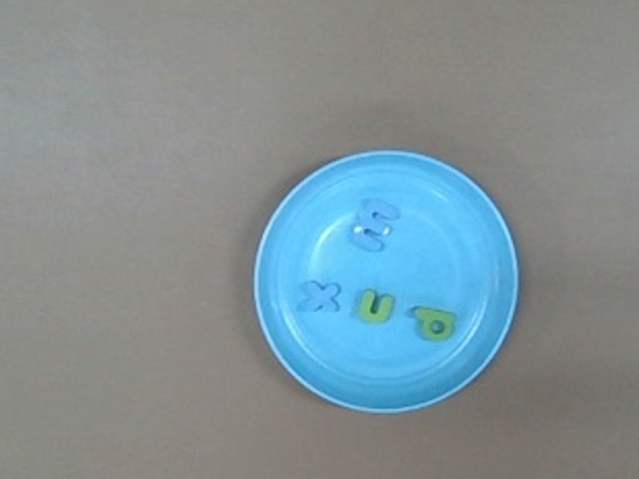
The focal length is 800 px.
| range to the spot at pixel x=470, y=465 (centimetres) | 64.0 |
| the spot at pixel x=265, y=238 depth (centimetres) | 60.4 |
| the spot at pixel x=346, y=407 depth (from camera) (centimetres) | 63.6 |
